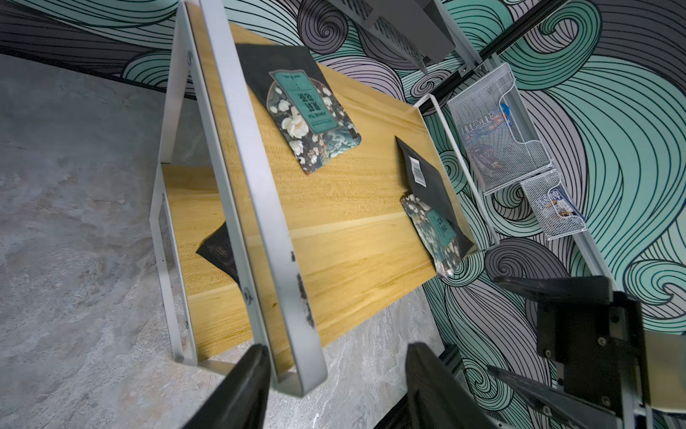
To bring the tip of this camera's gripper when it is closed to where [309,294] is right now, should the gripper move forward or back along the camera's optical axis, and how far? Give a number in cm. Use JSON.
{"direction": "forward", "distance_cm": 3.2}

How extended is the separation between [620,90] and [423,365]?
809 millimetres

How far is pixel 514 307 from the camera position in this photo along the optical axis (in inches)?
27.17

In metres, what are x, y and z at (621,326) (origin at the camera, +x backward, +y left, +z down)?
(-0.201, -0.237, 0.084)

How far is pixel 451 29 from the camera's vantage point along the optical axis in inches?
21.38

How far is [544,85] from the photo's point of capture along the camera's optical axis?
0.615 m

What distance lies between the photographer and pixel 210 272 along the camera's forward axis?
0.257 meters

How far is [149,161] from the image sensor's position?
404 mm

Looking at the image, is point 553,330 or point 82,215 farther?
point 82,215

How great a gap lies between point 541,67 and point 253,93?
0.793 m

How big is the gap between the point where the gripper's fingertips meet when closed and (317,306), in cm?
3.5

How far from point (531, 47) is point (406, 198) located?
718mm

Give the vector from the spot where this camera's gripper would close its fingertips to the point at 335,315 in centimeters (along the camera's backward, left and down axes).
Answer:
(-3.7, 0.2, 0.0)

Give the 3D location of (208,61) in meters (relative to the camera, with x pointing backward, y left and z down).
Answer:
(-0.137, 0.074, -0.084)

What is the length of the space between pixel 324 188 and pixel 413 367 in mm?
108

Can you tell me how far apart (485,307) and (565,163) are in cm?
42.7

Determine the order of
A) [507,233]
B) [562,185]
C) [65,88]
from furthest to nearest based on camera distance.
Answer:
[507,233] → [562,185] → [65,88]

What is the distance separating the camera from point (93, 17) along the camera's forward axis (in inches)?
14.06

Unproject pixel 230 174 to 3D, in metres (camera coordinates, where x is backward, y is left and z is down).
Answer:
(-0.122, 0.055, -0.021)

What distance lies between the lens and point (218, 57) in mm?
111

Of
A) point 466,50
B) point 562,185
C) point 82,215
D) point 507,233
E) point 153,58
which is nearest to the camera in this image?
point 82,215

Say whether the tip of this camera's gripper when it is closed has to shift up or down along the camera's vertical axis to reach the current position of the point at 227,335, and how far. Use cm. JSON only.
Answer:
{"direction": "down", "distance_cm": 6.2}

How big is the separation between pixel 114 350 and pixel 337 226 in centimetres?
35.3

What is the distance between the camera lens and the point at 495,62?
26.12 inches

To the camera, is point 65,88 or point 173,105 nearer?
point 173,105

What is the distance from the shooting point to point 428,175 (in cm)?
27.9
